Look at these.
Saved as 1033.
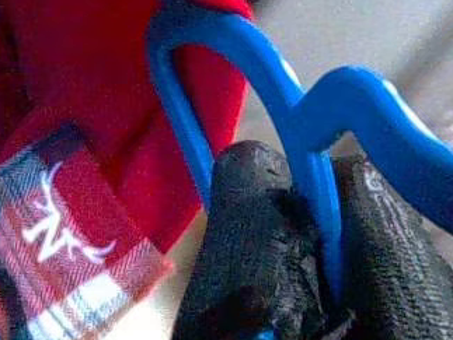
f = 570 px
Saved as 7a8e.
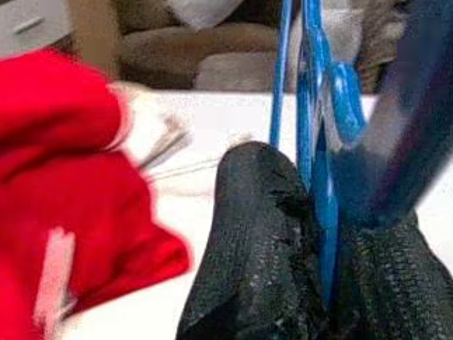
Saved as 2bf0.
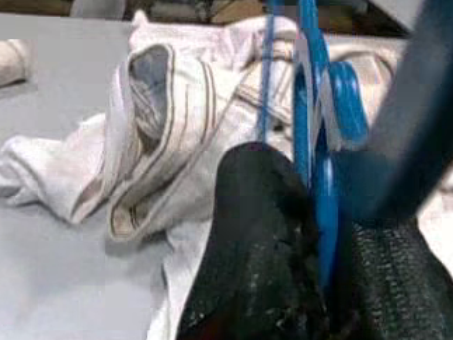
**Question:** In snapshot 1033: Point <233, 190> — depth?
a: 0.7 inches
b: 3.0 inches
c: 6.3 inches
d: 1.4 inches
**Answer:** b

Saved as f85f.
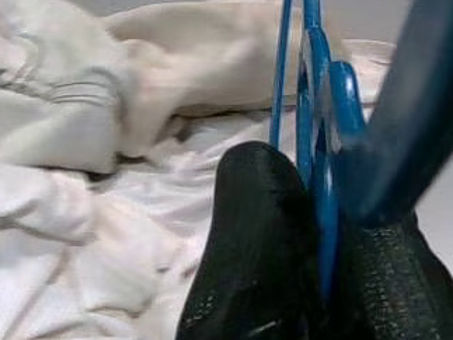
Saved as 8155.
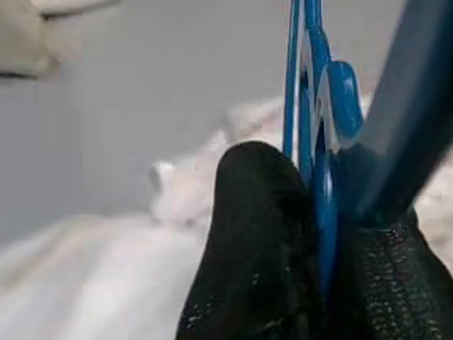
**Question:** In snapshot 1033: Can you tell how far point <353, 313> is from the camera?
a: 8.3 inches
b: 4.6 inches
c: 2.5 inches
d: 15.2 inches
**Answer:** c

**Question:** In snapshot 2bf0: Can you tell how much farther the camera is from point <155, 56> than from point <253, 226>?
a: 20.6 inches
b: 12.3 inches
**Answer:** b

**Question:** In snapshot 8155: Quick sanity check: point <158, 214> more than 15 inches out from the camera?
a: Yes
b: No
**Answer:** b

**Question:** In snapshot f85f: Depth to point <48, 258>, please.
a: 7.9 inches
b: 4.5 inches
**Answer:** a

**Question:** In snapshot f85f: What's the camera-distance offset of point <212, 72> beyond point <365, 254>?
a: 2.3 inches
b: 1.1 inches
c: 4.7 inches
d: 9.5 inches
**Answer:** d

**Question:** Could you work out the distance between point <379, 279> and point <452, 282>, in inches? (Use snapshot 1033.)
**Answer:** 0.4 inches

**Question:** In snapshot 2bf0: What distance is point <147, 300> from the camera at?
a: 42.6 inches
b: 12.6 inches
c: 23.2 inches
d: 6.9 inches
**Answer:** b

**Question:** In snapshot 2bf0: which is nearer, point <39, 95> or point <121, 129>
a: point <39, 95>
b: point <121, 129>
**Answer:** b

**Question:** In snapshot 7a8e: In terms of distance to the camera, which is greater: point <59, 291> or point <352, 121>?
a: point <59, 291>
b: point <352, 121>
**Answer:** a

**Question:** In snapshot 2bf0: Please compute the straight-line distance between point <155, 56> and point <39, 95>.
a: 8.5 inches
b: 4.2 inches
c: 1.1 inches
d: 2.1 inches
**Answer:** a

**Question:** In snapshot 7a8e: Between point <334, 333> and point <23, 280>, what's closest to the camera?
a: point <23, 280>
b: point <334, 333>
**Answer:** b

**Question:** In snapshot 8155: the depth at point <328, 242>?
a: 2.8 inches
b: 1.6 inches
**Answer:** a

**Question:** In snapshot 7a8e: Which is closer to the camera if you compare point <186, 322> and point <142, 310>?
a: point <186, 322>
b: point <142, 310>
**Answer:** a

